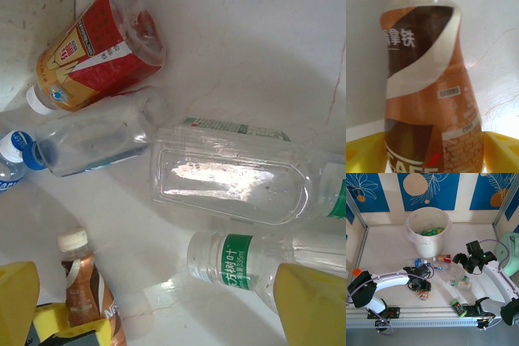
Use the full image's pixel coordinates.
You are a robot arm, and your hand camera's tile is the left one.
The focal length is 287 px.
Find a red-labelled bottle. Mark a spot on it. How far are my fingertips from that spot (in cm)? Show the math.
Where the fingertips would meet: pixel (156, 276), depth: about 9.4 cm
Red-labelled bottle: pixel (96, 54), depth: about 19.9 cm
Forward = object depth - fingertip depth = 19.9 - 9.4 = 10.5 cm
Right of the fingertips: about -4.1 cm
Down from the fingertips: about -11.7 cm
Straight-line distance = sqrt(forward^2 + right^2 + down^2) = sqrt(10.5^2 + (-4.1)^2 + (-11.7)^2) = 16.2 cm
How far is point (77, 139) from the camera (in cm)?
23.5
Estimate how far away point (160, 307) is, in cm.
31.6
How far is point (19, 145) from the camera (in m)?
0.298
